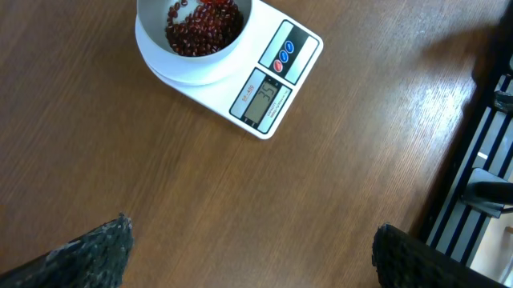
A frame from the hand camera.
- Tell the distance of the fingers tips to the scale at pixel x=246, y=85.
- 25.5 cm
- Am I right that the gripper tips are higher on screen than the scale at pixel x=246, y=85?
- no
